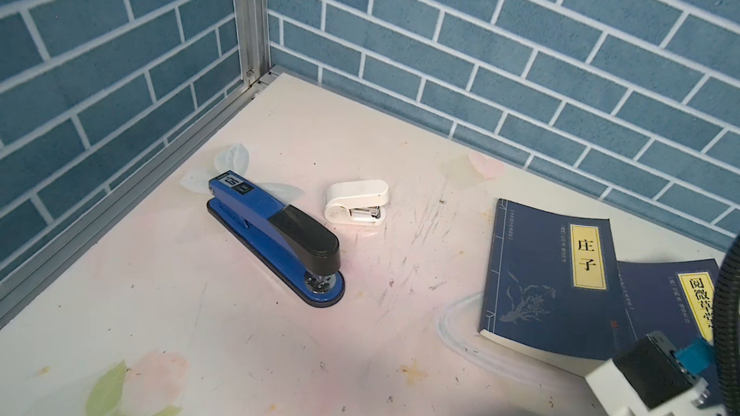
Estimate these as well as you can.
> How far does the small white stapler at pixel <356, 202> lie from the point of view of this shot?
It's 361 mm away.
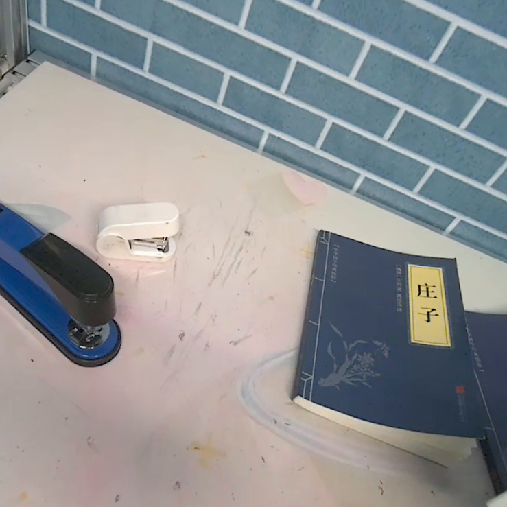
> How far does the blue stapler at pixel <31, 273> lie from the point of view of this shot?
It's 298 mm away.
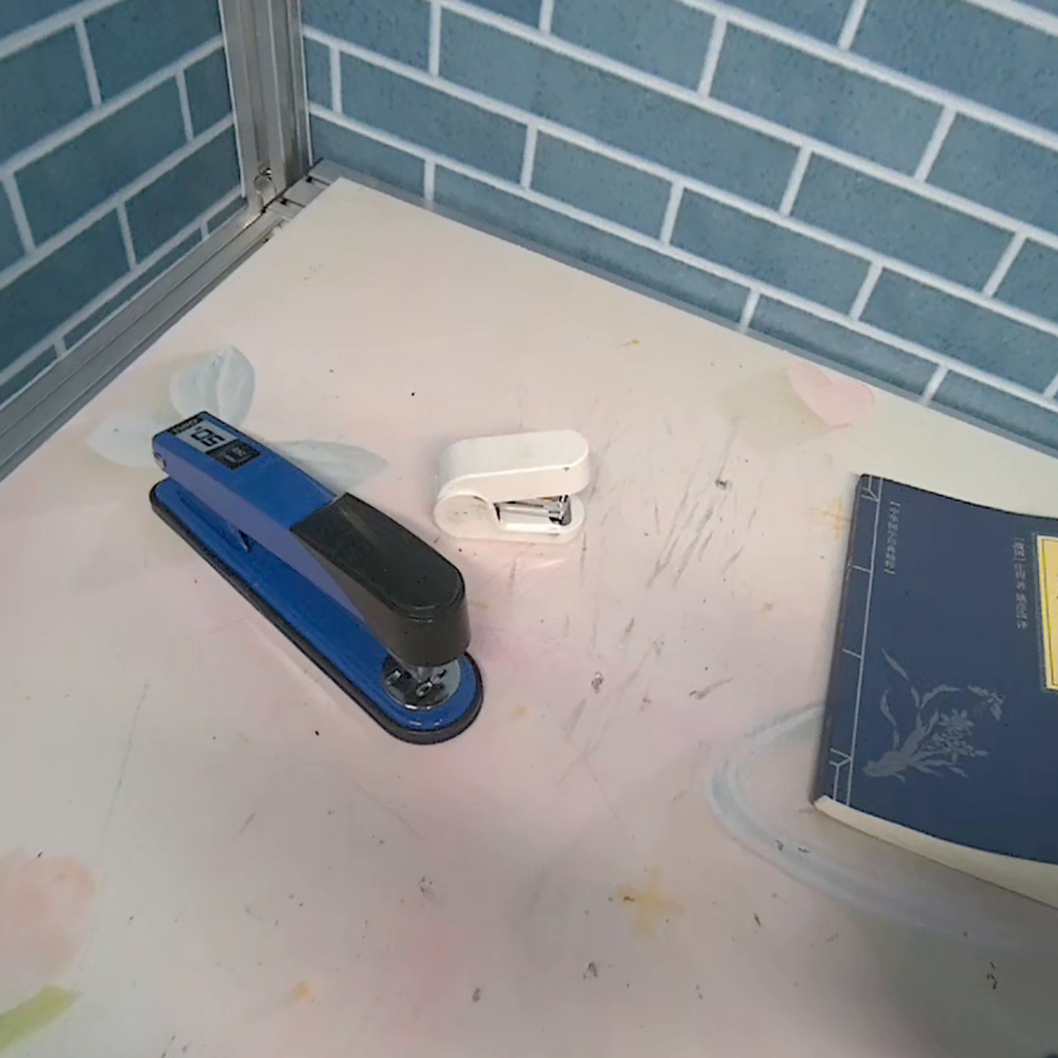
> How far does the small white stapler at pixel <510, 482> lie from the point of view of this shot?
It's 347 mm away.
